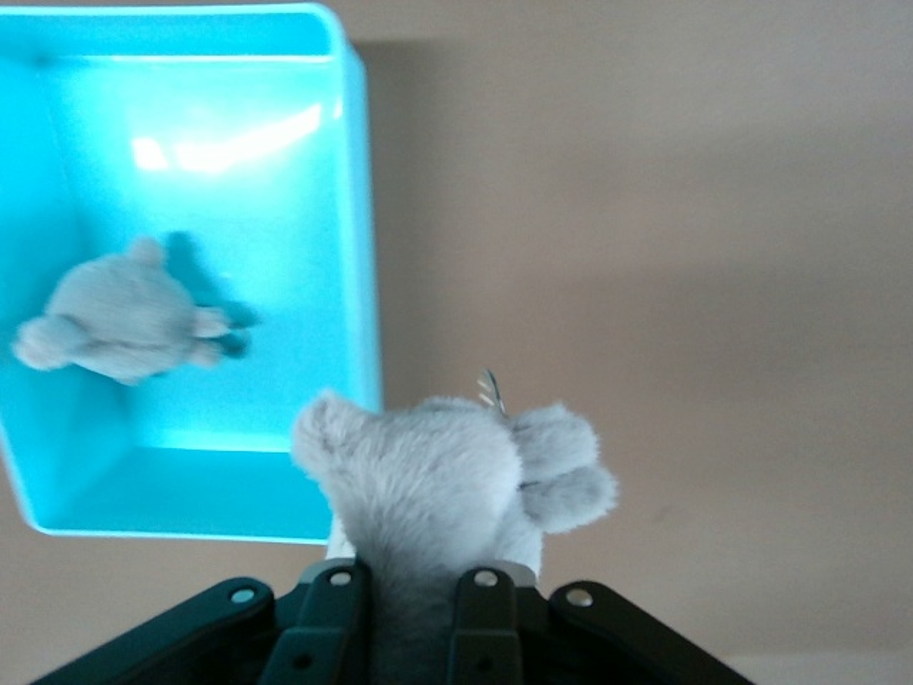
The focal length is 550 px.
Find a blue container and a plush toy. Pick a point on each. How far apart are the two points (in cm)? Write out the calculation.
Blue container: at (210, 124), depth ≈ 37.4 cm
Plush toy: at (438, 488), depth ≈ 12.6 cm
Offset across the image ≈ 24.8 cm
Depth offset = 37.4 − 12.6 = 24.8 cm
Straight-line distance = √(offset across the image² + depth offset²) = √(24.8² + 24.8²) = 35.1 cm
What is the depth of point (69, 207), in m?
0.398
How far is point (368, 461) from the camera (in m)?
0.130
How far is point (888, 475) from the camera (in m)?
0.458
